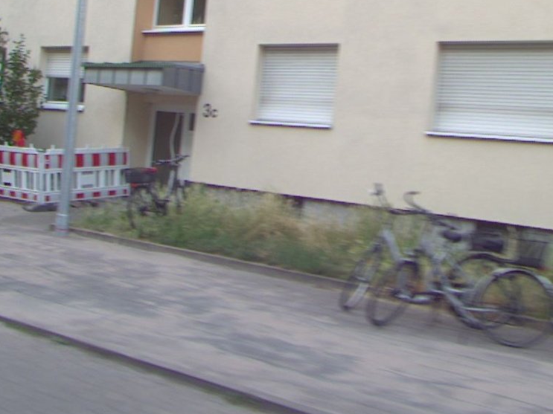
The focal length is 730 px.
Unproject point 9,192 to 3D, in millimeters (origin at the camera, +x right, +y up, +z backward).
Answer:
(-5195, 277, -14480)

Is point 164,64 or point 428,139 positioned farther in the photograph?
point 164,64

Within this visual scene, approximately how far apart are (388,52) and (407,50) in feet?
1.05

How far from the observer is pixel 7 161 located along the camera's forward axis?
14.4m

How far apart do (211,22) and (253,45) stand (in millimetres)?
1144

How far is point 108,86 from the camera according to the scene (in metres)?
14.5

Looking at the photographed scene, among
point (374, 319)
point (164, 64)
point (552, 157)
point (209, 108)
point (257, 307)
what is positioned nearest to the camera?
point (374, 319)

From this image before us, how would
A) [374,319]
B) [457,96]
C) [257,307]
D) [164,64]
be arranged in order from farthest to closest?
[164,64]
[457,96]
[257,307]
[374,319]

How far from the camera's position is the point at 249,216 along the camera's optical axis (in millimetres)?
10740

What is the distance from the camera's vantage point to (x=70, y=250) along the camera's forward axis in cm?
979

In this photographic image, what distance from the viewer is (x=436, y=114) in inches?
444

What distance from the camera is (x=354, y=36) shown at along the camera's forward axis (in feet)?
39.4

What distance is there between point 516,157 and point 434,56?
2.01 metres

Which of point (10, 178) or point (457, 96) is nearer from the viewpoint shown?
point (457, 96)

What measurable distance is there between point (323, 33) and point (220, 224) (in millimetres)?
3860

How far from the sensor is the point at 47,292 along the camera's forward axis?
23.4 ft

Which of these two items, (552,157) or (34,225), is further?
(34,225)

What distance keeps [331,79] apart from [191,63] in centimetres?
351

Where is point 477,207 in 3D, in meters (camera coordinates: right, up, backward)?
(2.96, -0.01, -10.72)

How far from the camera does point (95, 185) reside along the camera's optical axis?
14807 millimetres

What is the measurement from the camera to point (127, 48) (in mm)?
15273

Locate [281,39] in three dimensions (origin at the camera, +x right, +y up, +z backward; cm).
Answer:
(10, 284, -1290)

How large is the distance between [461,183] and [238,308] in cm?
503
